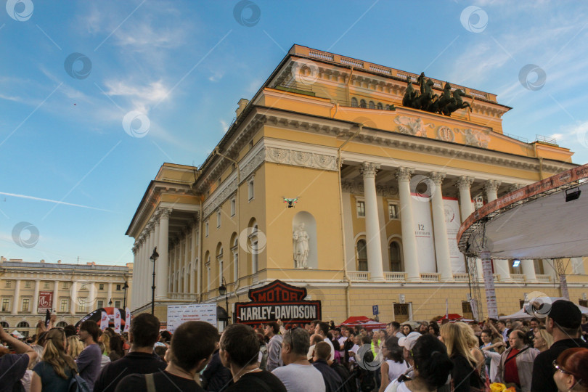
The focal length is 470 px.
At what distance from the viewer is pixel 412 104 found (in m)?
31.9

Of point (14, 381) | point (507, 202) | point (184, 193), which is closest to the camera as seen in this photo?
point (14, 381)

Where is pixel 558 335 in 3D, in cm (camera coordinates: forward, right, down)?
(406, 230, 121)

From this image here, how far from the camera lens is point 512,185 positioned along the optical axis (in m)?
33.6

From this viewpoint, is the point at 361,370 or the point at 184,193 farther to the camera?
the point at 184,193

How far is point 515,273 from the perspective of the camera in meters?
34.9

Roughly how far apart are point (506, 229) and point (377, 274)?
1018 centimetres

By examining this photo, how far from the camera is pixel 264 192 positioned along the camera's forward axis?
24828mm

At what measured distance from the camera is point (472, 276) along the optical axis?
2759cm

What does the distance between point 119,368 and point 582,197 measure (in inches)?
546

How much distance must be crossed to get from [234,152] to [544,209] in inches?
760

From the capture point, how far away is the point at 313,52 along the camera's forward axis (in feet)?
110

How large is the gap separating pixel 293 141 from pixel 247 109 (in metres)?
3.08

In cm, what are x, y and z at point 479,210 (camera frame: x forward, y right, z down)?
(1628, 645, 49)

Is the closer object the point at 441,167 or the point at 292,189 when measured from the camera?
the point at 292,189

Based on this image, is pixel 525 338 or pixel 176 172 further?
pixel 176 172

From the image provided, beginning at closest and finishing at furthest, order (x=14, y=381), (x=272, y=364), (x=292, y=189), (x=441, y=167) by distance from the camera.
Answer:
(x=14, y=381) < (x=272, y=364) < (x=292, y=189) < (x=441, y=167)

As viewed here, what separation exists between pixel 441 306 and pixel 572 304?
82.0 ft

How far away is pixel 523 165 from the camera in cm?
3419

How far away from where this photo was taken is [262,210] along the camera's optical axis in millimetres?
24953

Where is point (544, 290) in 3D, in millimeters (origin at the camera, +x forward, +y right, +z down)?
(32406, 17359, 6507)

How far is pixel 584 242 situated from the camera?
1875 cm

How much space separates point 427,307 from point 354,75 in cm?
1695
